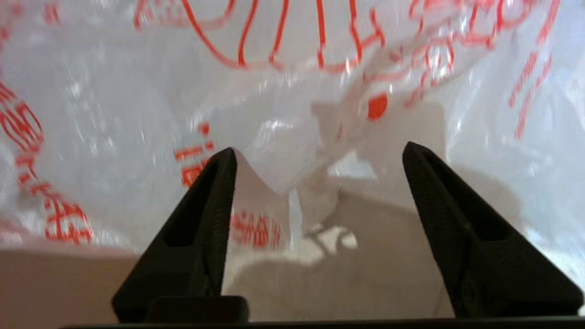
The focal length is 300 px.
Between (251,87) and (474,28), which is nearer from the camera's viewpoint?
(251,87)

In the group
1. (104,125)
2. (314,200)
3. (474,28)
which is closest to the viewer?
(104,125)

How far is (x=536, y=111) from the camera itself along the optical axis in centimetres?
23.0

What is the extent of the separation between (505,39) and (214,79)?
214 millimetres

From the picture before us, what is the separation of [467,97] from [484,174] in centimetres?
6.1

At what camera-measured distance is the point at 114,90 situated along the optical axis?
0.543 feet

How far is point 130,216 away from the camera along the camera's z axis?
0.586 ft

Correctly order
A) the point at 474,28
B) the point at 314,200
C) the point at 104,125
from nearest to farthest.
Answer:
1. the point at 104,125
2. the point at 474,28
3. the point at 314,200

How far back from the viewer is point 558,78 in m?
0.231

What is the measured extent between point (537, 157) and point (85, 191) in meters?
0.306

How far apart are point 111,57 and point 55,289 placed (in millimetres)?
238

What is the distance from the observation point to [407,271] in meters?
0.321

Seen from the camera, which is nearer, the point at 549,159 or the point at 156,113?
the point at 156,113

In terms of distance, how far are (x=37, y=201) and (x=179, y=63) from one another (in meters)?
0.120

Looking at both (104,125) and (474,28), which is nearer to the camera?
(104,125)

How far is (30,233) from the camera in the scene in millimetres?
185

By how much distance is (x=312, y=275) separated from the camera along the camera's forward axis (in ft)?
1.105

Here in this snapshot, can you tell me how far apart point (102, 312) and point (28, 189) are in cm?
21.5

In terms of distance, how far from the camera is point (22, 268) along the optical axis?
251mm

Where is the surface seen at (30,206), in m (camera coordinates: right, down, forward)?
(-0.159, 0.026, 0.182)

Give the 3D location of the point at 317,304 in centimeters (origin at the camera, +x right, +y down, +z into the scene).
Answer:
(2.8, 15.8, 33.9)

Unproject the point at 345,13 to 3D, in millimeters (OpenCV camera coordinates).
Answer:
(29, -83, 167)

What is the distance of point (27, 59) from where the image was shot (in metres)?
0.173
